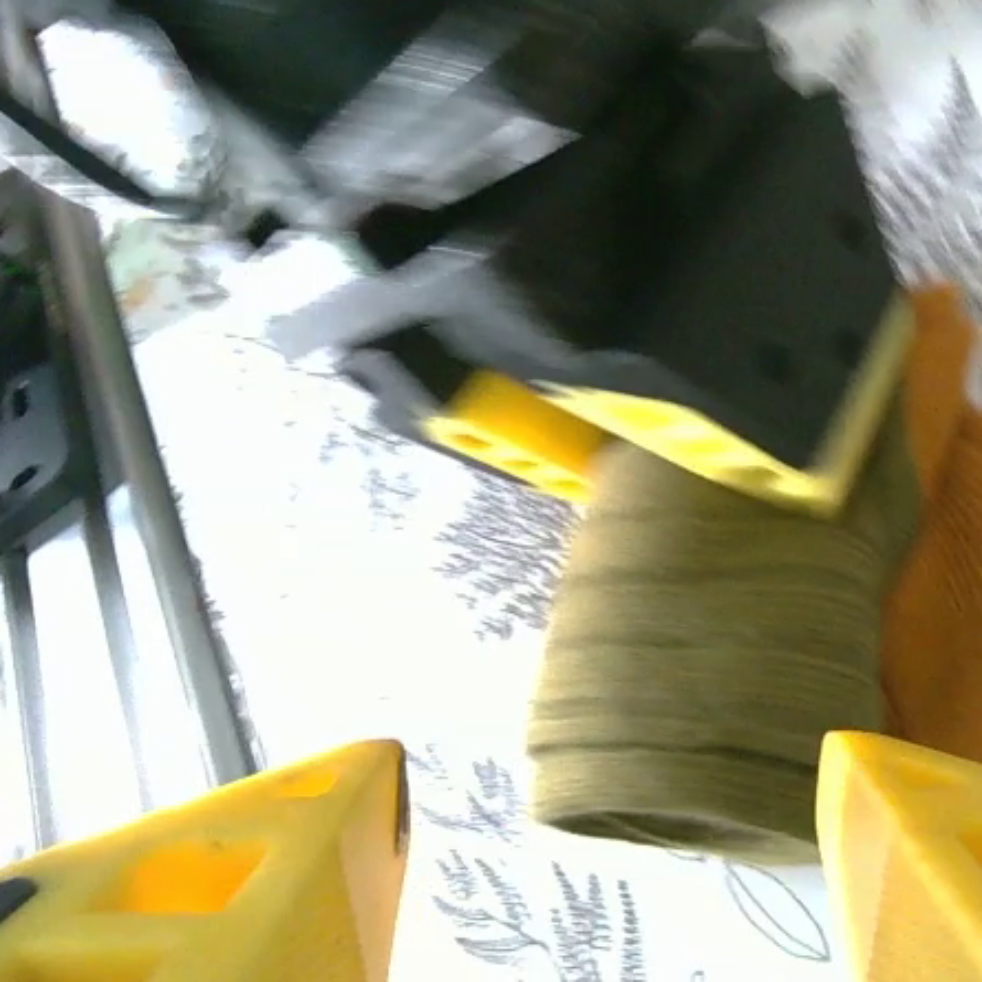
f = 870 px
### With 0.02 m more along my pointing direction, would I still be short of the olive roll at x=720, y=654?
yes

